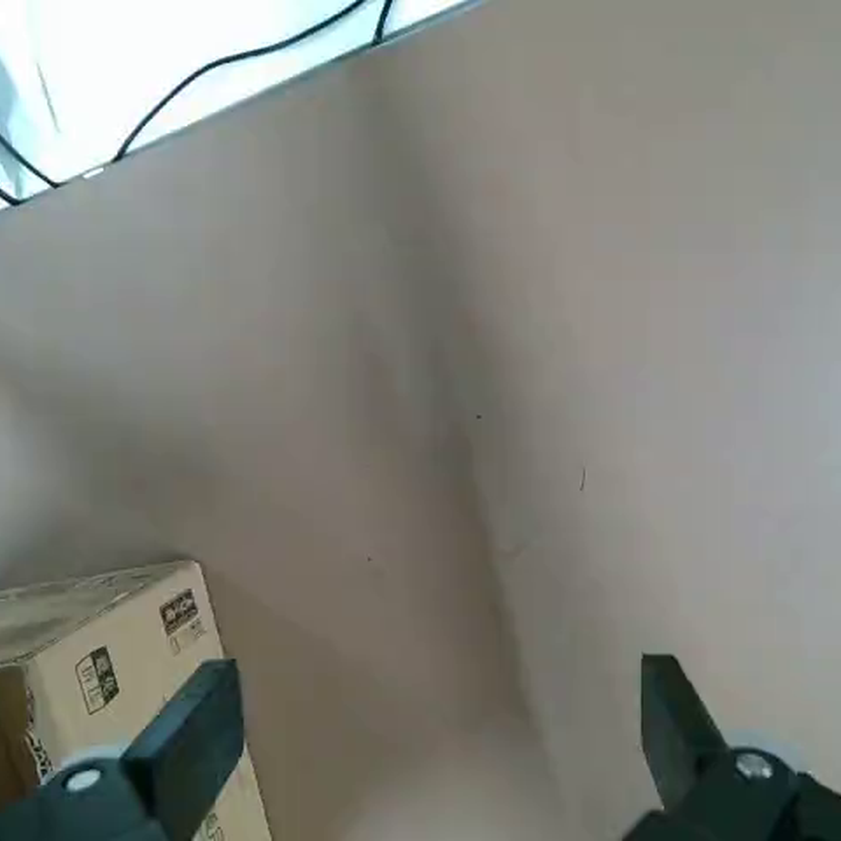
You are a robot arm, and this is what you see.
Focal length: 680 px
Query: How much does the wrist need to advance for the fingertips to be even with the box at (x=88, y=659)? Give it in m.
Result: 0.273 m
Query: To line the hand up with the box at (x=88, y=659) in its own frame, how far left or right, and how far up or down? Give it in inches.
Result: left: 10.0 in, then down: 5.3 in
